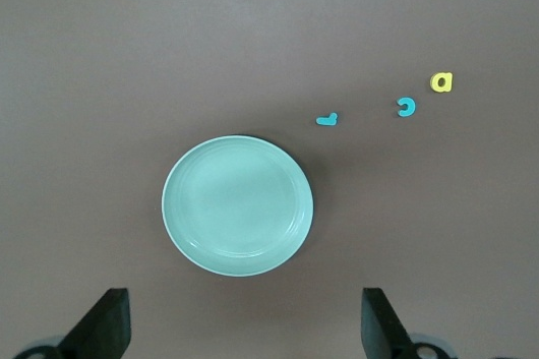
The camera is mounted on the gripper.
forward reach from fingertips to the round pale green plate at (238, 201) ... 37.0 cm
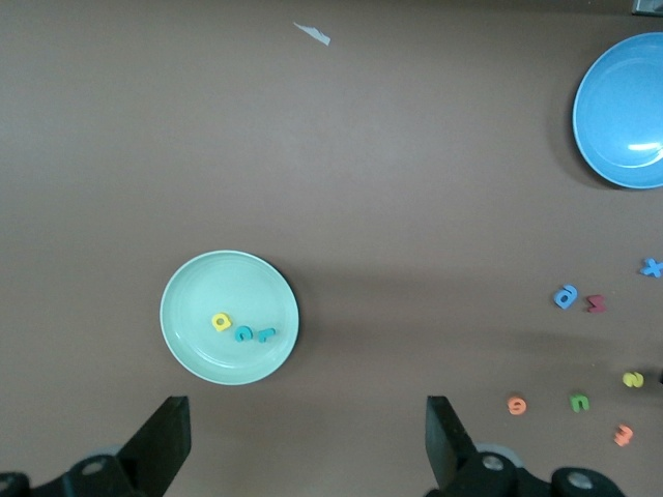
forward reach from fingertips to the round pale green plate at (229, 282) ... 41.9 cm
